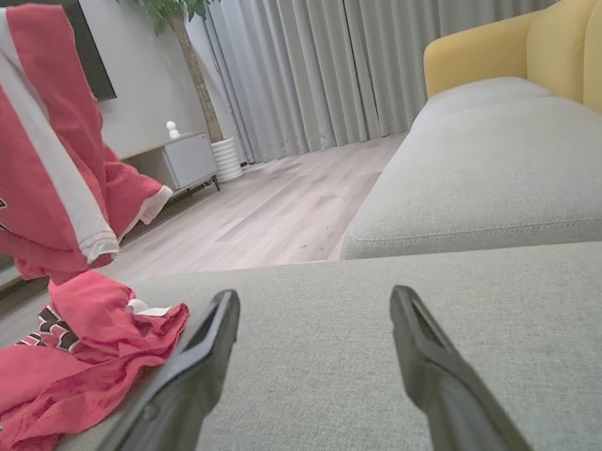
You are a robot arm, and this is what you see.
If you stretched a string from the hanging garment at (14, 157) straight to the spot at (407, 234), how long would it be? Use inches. Around 19.0 in.
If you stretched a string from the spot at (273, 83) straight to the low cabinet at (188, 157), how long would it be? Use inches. Around 55.7 in.
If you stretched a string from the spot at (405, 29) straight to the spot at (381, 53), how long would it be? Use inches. Around 10.2 in.
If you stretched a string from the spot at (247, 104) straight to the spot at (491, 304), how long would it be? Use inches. Around 160.7 in.
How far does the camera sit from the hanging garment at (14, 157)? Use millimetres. It's about 265 mm away.
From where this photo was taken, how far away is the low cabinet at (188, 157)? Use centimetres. I'd say 297.1 cm.
